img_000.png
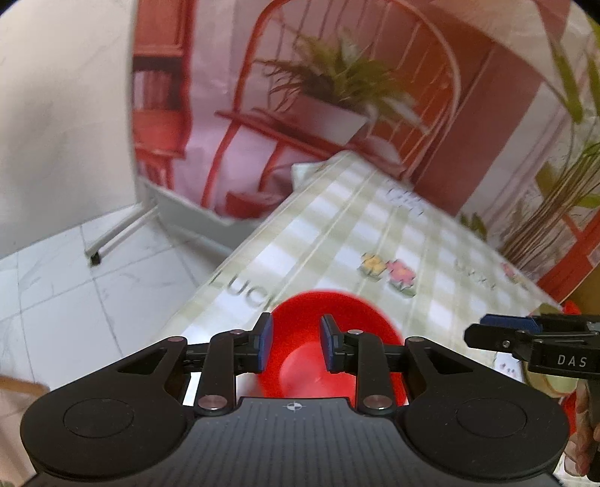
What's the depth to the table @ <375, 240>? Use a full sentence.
Seen from the camera, the table @ <375, 240> lies at a depth of 36.5 cm.

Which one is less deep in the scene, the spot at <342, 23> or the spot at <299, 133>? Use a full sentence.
Looking at the spot at <342, 23> and the spot at <299, 133>, what sits nearer the lens is the spot at <342, 23>.

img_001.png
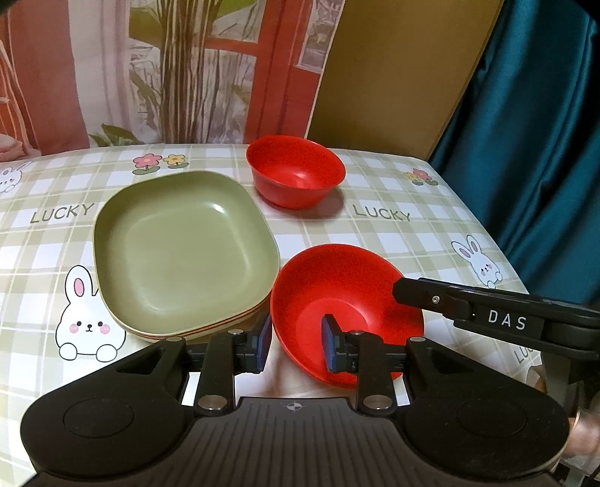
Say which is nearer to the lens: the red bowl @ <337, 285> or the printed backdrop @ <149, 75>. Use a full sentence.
From the camera's viewpoint, the closer of the red bowl @ <337, 285> and the printed backdrop @ <149, 75> is the red bowl.

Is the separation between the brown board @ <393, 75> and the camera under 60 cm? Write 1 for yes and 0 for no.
1

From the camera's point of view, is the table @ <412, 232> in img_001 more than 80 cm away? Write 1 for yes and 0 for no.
0

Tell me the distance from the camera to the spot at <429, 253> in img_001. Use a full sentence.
From where the picture was taken, the spot at <429, 253> in img_001 is about 33.7 cm away.

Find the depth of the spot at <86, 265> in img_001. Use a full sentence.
Seen from the camera, the spot at <86, 265> in img_001 lies at a depth of 21.7 cm.

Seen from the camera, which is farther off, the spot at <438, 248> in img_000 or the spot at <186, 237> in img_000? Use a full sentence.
Between the spot at <438, 248> in img_000 and the spot at <186, 237> in img_000, the object deeper in the scene is the spot at <186, 237> in img_000.

